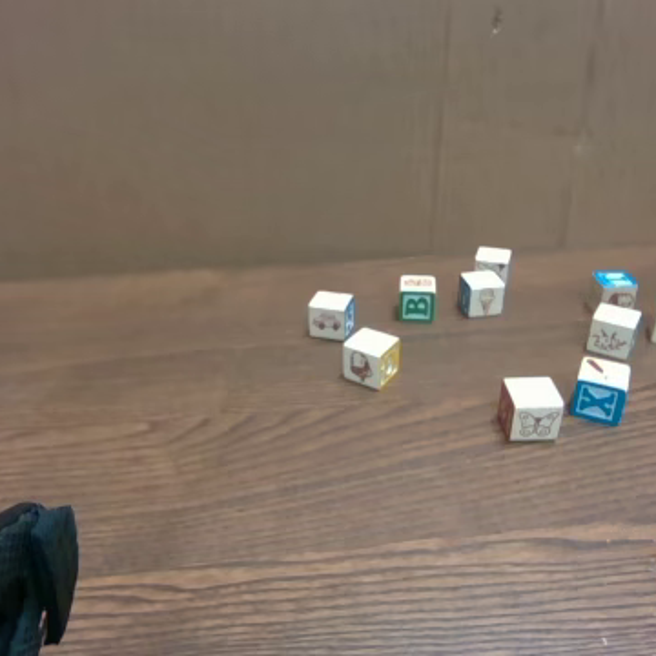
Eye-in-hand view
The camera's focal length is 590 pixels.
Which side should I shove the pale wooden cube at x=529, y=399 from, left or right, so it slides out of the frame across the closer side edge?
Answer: left
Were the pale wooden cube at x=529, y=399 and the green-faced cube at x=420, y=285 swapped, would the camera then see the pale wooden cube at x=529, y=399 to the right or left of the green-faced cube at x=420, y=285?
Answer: left
